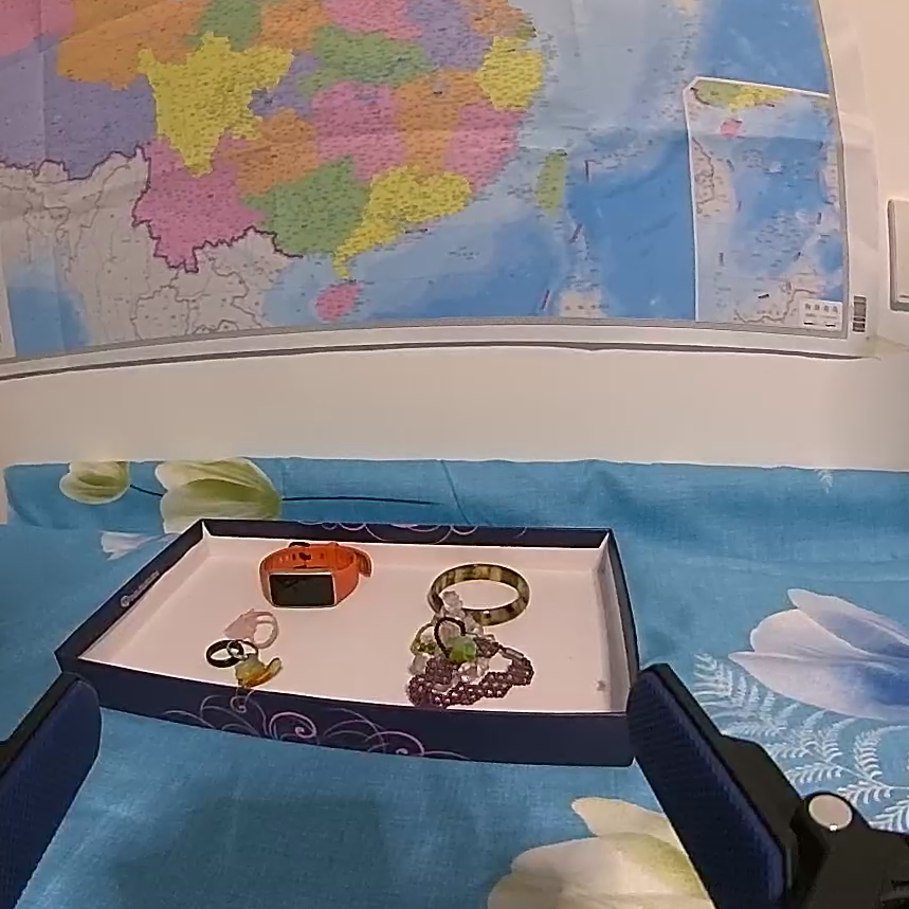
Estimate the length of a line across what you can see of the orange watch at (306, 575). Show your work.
Actual size ≈ 7.2 cm
Edges: (259, 577), (369, 573)
Size in the image = √((369 - 259)² + (577 - 573)²) = 110 px
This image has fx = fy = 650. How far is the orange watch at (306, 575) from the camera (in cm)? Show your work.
Depth = focal length × actual size / size in the image = 650 × 7.2 / 110 = 42.5 cm
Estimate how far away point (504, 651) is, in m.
0.339
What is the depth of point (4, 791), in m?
0.071
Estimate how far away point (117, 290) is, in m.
0.547
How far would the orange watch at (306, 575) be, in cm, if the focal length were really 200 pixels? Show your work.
Depth = focal length × actual size / size in the image = 200 × 7.2 / 110 = 13.1 cm
